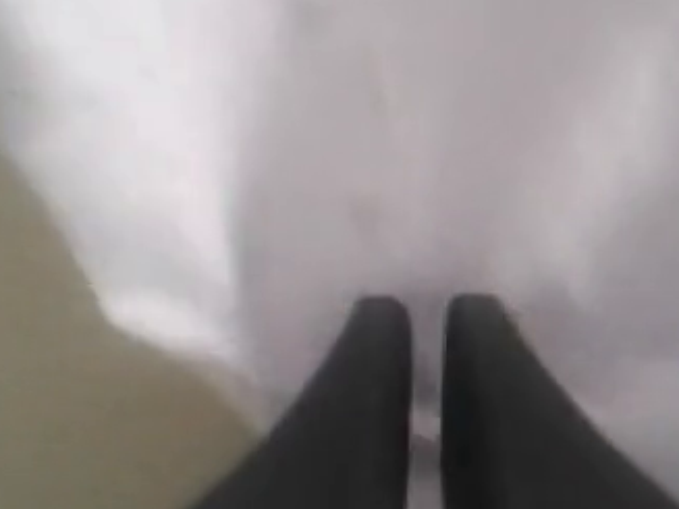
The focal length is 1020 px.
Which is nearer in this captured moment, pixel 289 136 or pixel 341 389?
pixel 341 389

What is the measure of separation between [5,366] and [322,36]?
0.062 m

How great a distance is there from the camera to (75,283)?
143mm

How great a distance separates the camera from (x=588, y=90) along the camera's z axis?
14.3cm

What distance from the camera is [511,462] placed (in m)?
0.084

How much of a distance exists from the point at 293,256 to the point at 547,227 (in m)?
0.036

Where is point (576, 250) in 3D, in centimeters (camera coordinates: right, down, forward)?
(3.4, 0.0, 14.3)

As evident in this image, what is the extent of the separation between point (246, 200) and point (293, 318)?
0.056ft

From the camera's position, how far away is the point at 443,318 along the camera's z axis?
0.141m

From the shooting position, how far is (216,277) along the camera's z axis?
14.0cm

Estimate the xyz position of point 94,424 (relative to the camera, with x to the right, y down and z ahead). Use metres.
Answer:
(-0.033, 0.023, 0.144)

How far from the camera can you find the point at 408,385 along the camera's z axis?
111 mm

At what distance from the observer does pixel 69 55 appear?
139 mm

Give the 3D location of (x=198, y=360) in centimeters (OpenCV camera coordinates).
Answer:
(-1.9, 1.4, 14.4)

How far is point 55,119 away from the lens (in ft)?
0.459

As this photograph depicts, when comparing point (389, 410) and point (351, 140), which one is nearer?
point (389, 410)

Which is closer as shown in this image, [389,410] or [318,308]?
[389,410]

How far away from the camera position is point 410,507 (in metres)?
0.119

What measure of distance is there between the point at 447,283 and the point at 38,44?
63 mm

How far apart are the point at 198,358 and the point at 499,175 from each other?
0.158 ft
